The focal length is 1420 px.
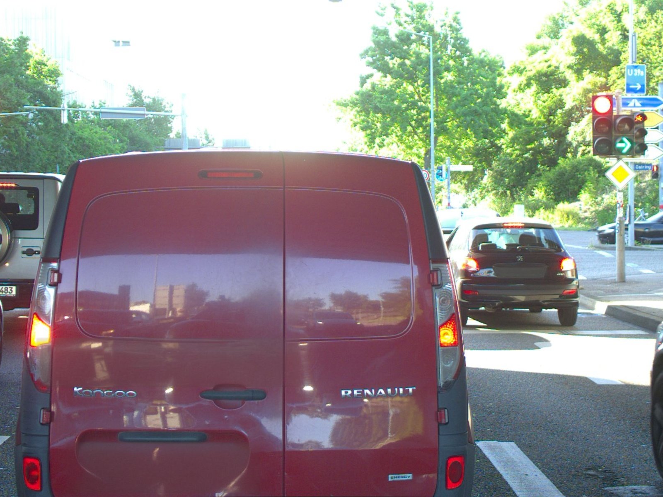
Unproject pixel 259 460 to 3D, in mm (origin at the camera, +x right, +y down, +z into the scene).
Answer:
(-256, 749, 5042)

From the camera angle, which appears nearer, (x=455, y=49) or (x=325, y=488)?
(x=325, y=488)

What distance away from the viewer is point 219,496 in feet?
16.5

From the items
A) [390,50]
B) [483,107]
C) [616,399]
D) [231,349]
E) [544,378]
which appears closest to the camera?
[231,349]

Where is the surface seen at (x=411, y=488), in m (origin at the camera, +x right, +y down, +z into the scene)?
(0.29, 0.86, 5.13)

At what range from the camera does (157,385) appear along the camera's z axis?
5.10 m

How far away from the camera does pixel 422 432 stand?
5123 millimetres

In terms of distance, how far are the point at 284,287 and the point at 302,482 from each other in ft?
2.27

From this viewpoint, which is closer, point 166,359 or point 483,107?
point 166,359

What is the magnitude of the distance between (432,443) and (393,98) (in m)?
67.5

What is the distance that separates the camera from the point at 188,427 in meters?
5.06

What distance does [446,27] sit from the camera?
72.0 m

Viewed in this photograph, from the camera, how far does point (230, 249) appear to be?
509 cm

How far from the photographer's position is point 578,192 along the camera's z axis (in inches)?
3099

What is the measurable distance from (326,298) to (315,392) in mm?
338

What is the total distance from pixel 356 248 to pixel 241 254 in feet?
1.38

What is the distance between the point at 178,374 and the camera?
16.6ft

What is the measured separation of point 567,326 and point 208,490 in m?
14.2

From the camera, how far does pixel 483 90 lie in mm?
71282

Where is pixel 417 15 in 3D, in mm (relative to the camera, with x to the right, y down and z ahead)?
(4547, -12304, 75309)

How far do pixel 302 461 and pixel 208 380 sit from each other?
1.44ft

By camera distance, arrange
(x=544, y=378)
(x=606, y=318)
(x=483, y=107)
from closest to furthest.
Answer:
(x=544, y=378)
(x=606, y=318)
(x=483, y=107)

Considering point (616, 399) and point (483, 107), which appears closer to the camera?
point (616, 399)
